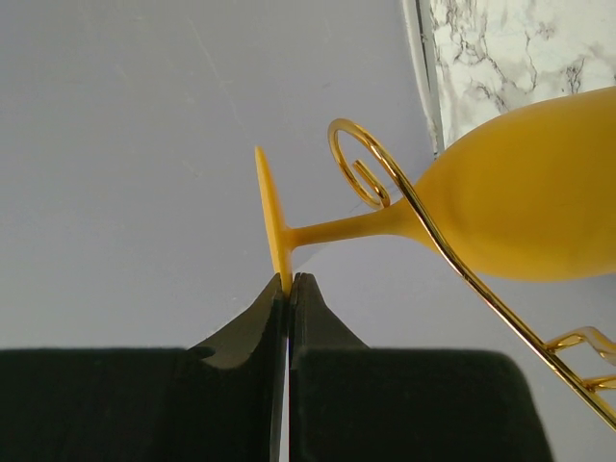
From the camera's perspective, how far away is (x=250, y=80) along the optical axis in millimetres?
403

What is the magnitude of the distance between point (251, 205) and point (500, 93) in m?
0.310

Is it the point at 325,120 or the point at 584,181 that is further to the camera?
the point at 325,120

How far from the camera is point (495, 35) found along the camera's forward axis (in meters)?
0.364

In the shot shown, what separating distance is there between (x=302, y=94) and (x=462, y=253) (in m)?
0.358

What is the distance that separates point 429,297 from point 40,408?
459 mm

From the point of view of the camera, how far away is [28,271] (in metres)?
0.382

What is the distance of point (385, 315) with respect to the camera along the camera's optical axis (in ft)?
1.511

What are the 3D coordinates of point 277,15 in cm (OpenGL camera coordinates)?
(-3.5, 22.6, -38.4)

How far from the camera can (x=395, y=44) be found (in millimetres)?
468

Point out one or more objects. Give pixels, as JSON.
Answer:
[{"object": "yellow wine glass", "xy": [520, 197]}]

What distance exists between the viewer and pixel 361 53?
0.452m

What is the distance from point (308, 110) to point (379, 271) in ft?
0.748

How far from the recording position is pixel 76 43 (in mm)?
315

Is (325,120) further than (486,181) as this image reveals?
Yes

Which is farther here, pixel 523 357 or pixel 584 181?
pixel 523 357

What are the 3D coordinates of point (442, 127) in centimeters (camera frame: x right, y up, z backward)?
(18.5, 15.4, -53.2)

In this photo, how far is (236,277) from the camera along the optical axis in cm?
52.0
